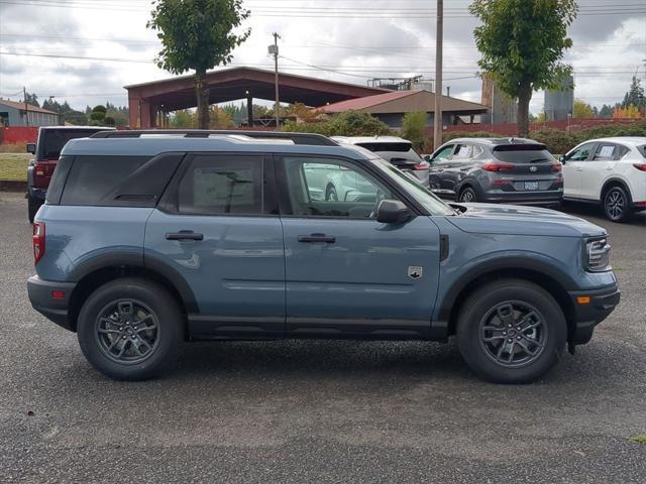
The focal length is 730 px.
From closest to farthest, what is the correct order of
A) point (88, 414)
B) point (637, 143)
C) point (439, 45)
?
point (88, 414) → point (637, 143) → point (439, 45)

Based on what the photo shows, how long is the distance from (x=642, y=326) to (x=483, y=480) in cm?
375

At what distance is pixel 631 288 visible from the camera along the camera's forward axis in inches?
335

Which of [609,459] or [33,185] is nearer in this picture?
[609,459]

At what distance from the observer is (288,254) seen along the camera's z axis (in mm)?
5246

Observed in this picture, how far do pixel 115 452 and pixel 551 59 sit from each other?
1803cm

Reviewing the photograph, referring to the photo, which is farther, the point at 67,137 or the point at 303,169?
the point at 67,137

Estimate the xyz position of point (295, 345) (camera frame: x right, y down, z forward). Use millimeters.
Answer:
(-244, 910, 6426)

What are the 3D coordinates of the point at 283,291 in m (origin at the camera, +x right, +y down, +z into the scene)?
(-0.29, 0.36, 5.28)

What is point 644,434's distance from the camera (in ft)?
14.6

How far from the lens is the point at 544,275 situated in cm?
529

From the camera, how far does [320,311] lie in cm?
529

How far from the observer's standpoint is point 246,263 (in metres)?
5.27

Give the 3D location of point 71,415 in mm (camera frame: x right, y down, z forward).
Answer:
(-1660, 1148, 4816)

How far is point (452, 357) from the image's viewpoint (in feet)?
19.9

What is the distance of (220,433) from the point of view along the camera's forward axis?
14.8ft

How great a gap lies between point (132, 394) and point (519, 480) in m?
2.75

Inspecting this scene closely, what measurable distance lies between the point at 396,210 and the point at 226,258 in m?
1.26

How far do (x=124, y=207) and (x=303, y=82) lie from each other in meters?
51.8

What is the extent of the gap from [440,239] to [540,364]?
1.16m

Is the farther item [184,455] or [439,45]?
[439,45]

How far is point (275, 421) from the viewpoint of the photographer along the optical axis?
4684 mm

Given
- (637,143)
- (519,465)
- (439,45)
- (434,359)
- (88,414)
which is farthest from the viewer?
(439,45)
